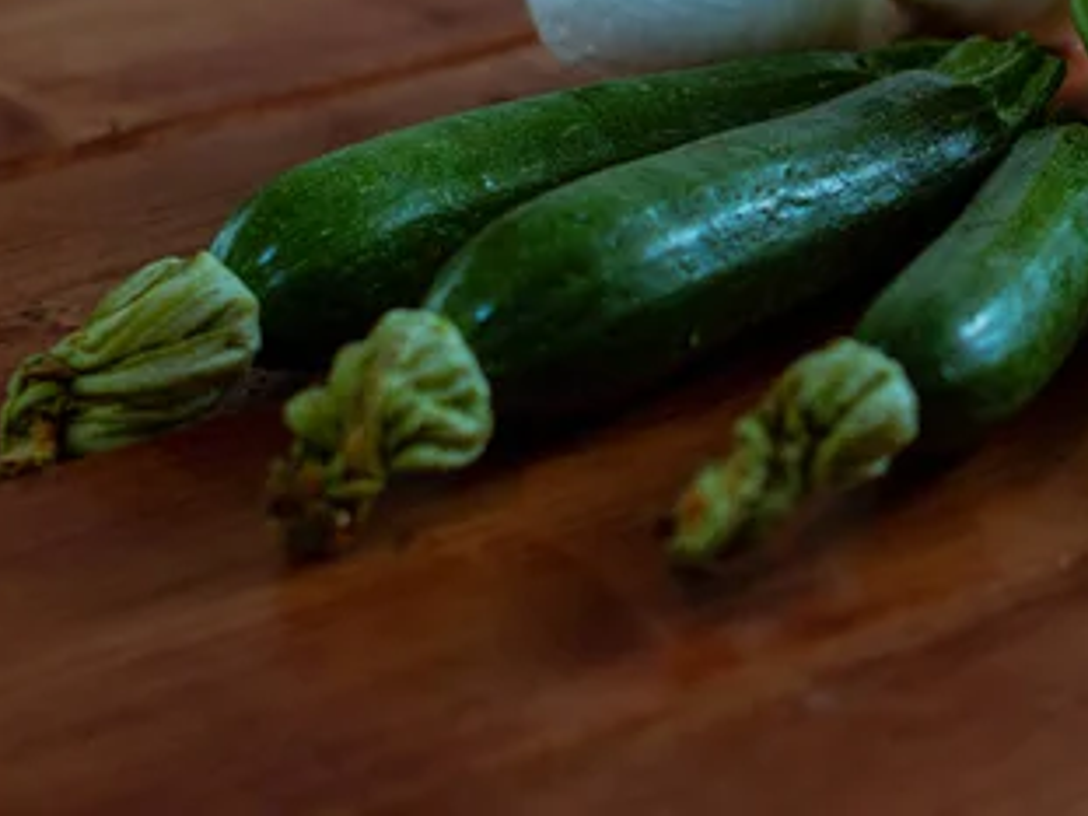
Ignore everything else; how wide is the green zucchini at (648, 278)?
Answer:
1.3in
